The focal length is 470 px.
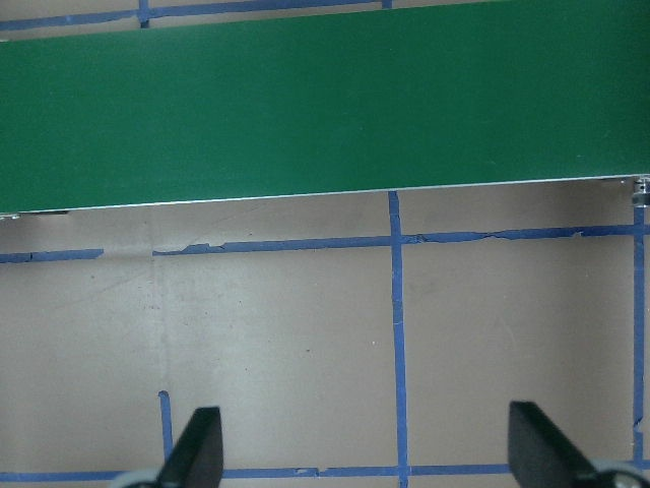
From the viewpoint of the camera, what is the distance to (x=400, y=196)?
0.470 metres

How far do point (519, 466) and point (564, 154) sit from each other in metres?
0.322

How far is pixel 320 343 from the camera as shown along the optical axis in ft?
1.587

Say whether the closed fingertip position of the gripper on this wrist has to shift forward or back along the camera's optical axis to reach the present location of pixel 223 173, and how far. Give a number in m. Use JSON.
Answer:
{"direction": "forward", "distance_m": 0.246}

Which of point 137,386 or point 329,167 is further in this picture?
point 137,386

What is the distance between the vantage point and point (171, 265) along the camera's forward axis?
0.486 m

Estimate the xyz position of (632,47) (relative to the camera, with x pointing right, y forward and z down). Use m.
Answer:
(0.250, 0.384, -0.161)

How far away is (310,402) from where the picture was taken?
48.8 cm

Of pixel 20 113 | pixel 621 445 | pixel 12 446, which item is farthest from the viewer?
pixel 12 446

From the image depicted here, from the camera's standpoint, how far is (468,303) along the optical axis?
0.474 m

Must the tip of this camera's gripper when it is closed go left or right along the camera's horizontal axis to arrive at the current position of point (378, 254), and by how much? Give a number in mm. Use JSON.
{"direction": "right", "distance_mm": 40}

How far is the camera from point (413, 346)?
479mm

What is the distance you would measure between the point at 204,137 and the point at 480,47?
243 millimetres

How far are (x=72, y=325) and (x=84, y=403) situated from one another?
0.274ft

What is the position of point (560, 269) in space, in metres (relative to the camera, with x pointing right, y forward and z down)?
(0.230, 0.467, 0.026)

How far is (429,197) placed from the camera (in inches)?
18.44

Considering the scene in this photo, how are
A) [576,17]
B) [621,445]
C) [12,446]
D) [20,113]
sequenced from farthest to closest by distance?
1. [12,446]
2. [621,445]
3. [20,113]
4. [576,17]

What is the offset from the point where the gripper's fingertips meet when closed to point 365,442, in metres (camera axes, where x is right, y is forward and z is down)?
(0.027, 0.328, 0.147)

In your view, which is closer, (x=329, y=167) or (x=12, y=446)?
(x=329, y=167)

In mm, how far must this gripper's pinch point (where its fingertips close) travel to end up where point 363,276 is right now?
319

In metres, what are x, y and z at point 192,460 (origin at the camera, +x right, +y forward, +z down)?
(-0.033, 0.115, 0.053)

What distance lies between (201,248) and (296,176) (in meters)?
0.144

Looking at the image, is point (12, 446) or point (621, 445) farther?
point (12, 446)

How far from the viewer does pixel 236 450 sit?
1.623 feet

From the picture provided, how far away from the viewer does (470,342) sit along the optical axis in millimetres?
476

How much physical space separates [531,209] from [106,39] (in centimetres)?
42.2

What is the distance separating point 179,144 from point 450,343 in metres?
0.321
